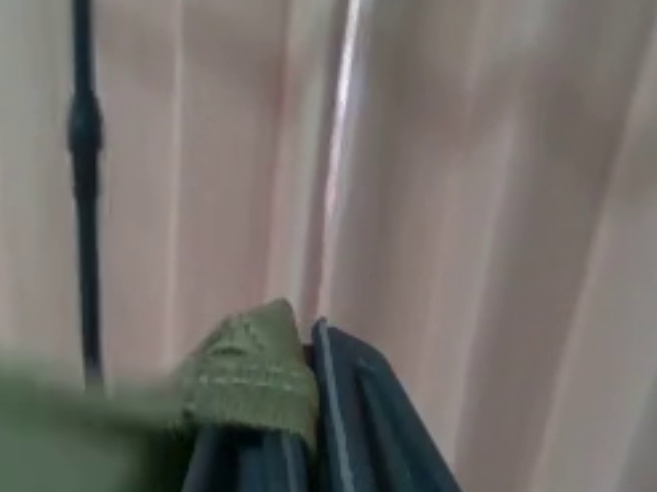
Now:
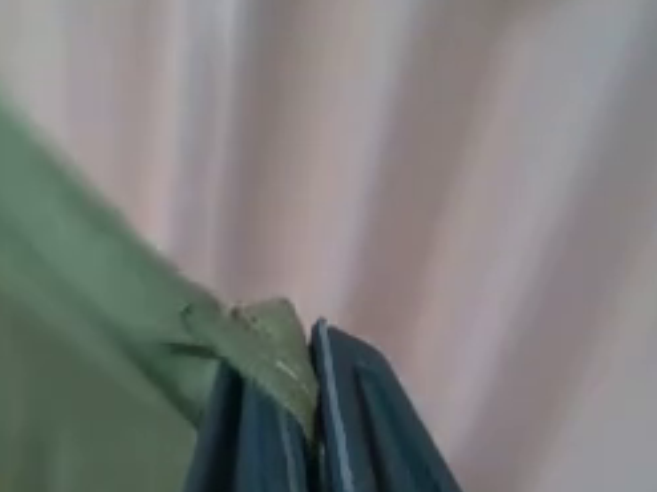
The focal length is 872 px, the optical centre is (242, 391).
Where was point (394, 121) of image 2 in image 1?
[501, 291]
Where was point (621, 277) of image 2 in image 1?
out of view
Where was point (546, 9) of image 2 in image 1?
[640, 191]
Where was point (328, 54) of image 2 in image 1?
[437, 234]
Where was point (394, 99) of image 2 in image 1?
[501, 272]
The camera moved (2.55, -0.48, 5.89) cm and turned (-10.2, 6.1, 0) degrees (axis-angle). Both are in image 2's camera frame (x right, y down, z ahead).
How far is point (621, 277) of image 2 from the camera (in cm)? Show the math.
Same point in image 1: out of view, so can't triangulate
Depth ≈ 79.4 cm
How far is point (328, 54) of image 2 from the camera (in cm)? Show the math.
Same point in image 1: (437, 234)
Lens distortion: small
Without the rotation = (437, 234) rotated by (10.2, -6.1, 0) degrees = (348, 71)
Parallax in x = 348 - 328 = 20 px
Pixels from centre = 348 - 242 = 106 px
Depth = (focal length × move right - pixels from centre × move ahead) / parallax = (872 × 2.55 - 106 × 5.89) / 20 = (2223.6 - 624.34) / 20 = 1599.26 / 20 = 80.0 cm
